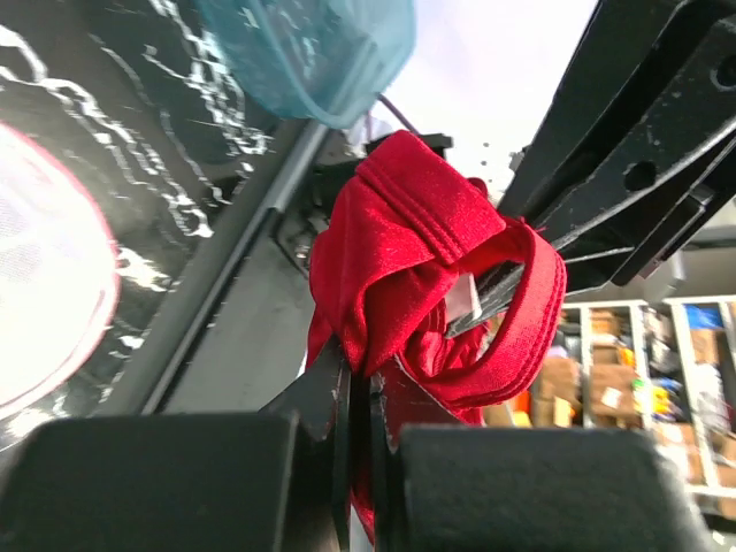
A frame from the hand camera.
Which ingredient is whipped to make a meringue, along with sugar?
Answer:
Egg whites
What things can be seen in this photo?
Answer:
Red cloth, gripper fingers, black robot arm part, clear bluish container, pinkish-white round item, dark marble-patterned surface, shelves with boxes
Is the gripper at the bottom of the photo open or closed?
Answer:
Closed on something
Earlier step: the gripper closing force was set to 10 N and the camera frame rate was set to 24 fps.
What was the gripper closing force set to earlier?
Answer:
The gripper closing force was set to 10 N.
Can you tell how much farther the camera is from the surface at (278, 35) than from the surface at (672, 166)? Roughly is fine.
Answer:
0.34m.
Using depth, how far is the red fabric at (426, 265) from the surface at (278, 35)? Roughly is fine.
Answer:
0.46m.
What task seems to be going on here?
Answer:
A gripper seems to be handling a piece of red fabric, perhaps a garment.
